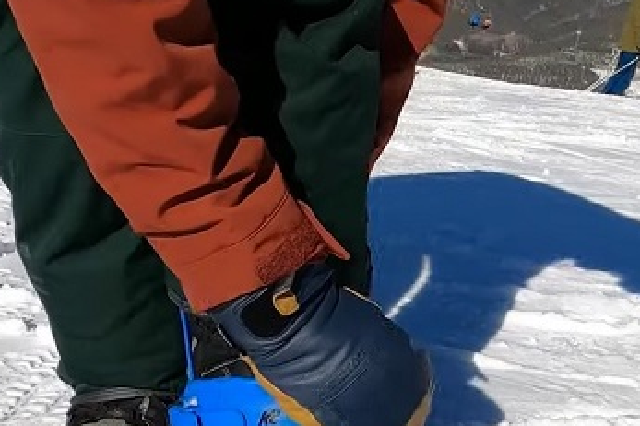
**Question:** Tell me the distance from the viewpoint to the jacket cuff.
**Answer:** Roughly 927mm.

**Question:** Tell me how long the jacket cuff is, end to end.
**Answer:** Roughly 124mm.

